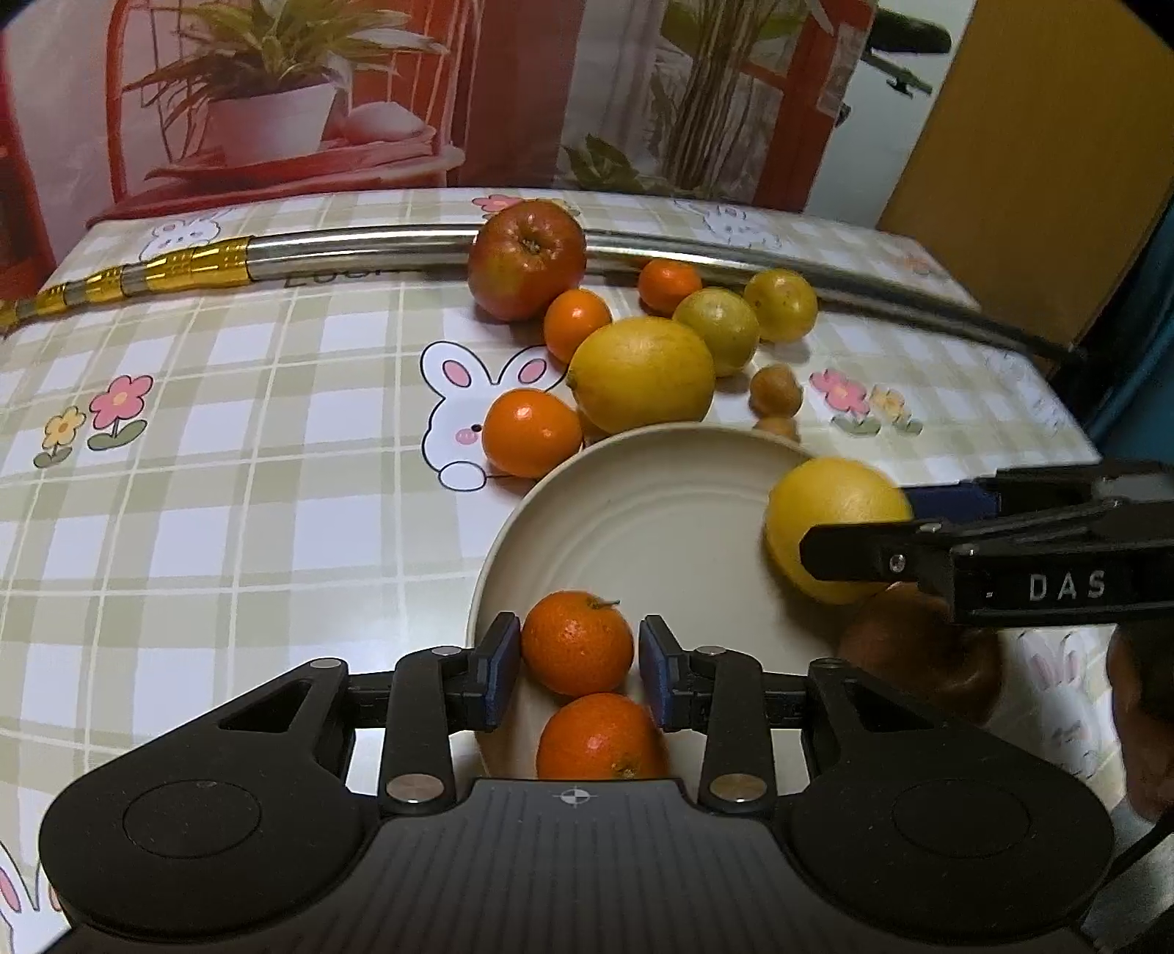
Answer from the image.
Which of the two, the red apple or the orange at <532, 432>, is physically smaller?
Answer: the orange
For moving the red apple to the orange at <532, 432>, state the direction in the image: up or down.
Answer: down
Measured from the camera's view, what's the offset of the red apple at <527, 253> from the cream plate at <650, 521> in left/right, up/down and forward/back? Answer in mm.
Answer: left by 52 mm, up by 126 mm, forward by 29 mm
